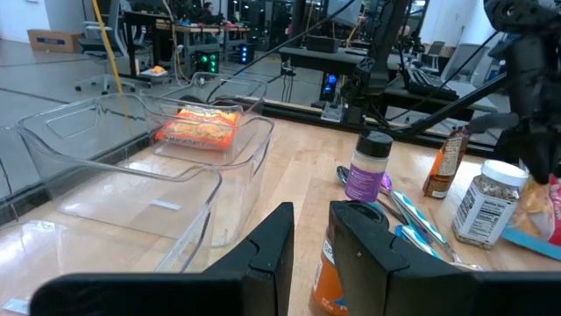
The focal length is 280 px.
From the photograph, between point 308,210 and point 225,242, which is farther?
point 308,210

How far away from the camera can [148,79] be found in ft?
13.553

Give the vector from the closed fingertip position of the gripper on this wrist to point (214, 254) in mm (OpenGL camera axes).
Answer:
(-83, -81, -191)

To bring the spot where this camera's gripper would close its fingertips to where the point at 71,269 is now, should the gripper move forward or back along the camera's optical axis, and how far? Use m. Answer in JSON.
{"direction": "forward", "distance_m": 0.153}

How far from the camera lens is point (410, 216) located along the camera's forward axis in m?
0.394

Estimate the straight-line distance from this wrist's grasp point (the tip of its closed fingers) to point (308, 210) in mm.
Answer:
290

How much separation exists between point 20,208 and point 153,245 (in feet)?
0.544

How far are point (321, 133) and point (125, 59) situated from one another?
4.222m

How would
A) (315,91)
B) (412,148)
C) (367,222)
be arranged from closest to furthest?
(367,222)
(412,148)
(315,91)

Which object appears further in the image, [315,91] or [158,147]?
[315,91]

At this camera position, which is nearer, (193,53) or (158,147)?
(158,147)

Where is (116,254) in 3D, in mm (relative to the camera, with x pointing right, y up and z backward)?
(-168, -95, -283)

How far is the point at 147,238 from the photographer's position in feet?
1.016

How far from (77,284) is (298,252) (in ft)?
0.979

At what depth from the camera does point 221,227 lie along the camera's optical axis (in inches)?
12.49

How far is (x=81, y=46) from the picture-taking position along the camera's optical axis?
3.447 meters

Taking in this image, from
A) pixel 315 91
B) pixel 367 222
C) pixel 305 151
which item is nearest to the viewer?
pixel 367 222

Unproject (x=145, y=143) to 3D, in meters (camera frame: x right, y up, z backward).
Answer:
(-0.241, 0.030, -0.499)

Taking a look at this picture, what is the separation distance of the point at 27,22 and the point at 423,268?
284.41 inches

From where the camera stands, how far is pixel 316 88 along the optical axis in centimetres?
362.7

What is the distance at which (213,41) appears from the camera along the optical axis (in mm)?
4558

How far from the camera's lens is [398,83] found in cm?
105.1

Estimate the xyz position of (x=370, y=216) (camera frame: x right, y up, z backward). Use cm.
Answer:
(6.5, -4.1, -20.9)

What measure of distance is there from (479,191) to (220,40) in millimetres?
4877

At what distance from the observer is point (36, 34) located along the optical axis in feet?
16.672

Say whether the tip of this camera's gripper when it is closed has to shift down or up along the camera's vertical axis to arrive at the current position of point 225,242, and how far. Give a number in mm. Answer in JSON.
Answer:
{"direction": "down", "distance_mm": 72}

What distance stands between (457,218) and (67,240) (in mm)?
469
